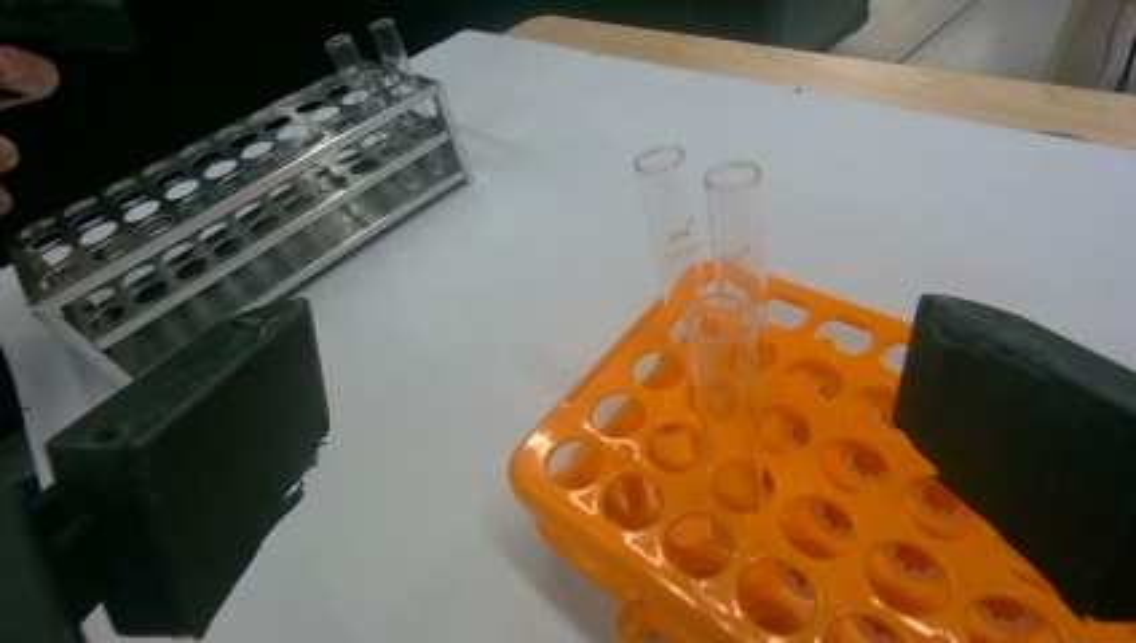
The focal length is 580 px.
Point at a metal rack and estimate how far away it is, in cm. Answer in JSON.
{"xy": [223, 237], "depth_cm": 33.8}
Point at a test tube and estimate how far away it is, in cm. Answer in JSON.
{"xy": [660, 162], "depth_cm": 17.1}
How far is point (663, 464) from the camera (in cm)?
17.8
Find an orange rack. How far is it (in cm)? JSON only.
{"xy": [866, 561], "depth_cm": 14.7}
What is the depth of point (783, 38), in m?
1.57
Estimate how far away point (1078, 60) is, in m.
1.21
